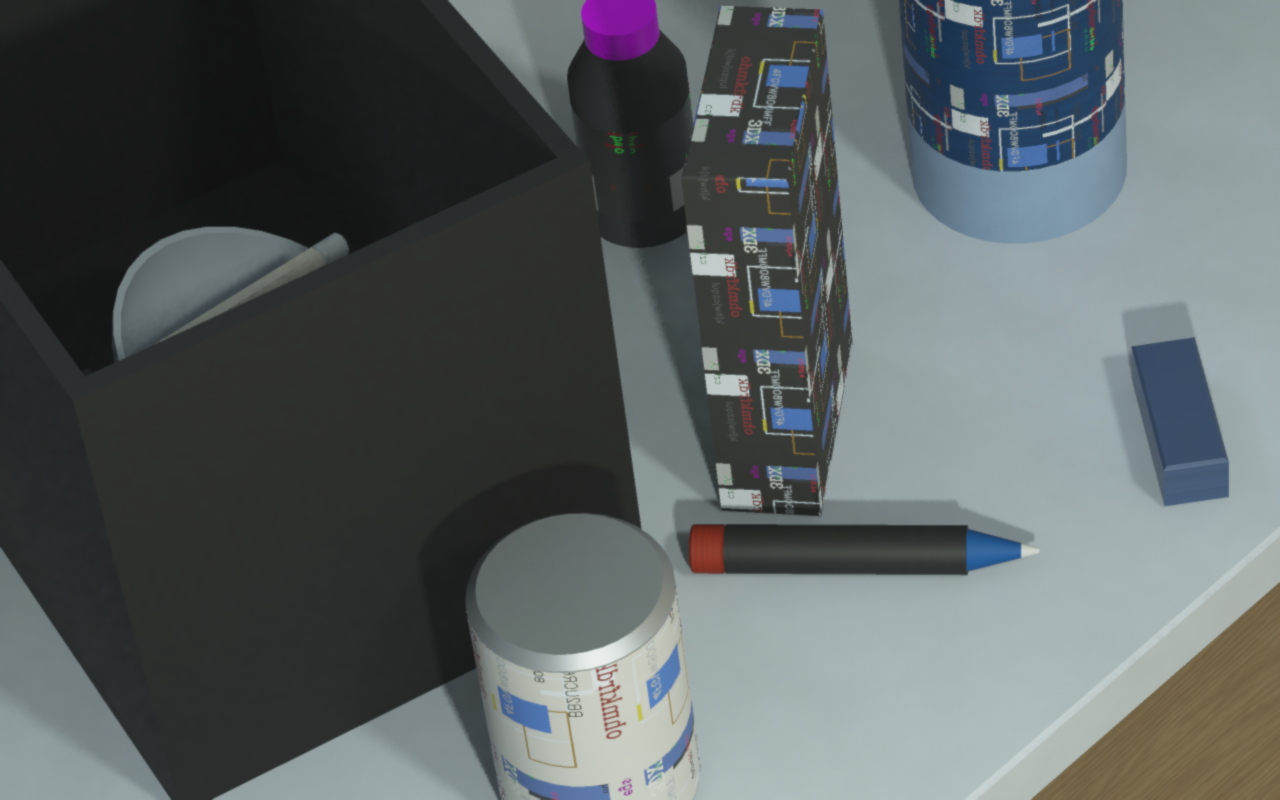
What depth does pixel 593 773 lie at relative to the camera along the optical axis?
1.663 m

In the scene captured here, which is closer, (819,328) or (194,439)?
(194,439)

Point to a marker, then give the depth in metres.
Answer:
(847, 549), 1.771 metres

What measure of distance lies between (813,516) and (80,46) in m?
0.351

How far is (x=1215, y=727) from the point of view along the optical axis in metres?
2.586

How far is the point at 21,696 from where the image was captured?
70.13 inches

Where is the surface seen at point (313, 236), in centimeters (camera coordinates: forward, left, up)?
(193.7, 13.4, 6.7)

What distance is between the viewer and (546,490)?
172.8 centimetres

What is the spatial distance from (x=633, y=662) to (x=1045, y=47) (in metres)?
0.339

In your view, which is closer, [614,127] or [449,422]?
[449,422]

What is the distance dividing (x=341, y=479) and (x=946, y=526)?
0.806 ft

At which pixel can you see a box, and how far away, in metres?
[769, 258], 1.708 metres

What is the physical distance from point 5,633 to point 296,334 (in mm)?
256

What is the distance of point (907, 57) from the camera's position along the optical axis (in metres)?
1.869

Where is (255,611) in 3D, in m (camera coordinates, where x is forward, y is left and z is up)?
(1.687, 0.138, -0.076)

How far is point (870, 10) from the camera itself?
200.6 cm

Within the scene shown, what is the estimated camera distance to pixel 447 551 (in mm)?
1720

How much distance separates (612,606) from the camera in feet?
5.371
